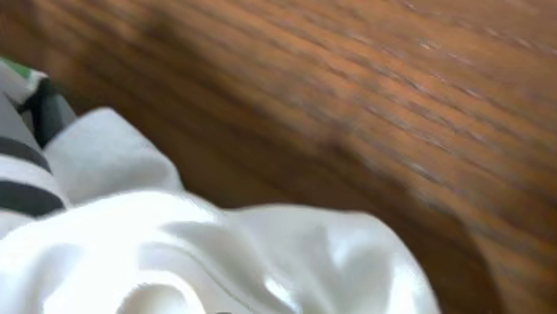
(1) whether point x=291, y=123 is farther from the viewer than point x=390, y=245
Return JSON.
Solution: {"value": true}
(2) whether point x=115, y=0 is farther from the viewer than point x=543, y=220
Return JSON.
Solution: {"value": true}
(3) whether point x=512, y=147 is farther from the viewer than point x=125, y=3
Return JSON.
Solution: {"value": false}
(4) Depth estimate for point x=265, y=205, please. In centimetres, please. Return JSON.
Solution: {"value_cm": 15.2}
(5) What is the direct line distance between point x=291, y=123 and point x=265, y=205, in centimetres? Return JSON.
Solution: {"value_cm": 2.5}
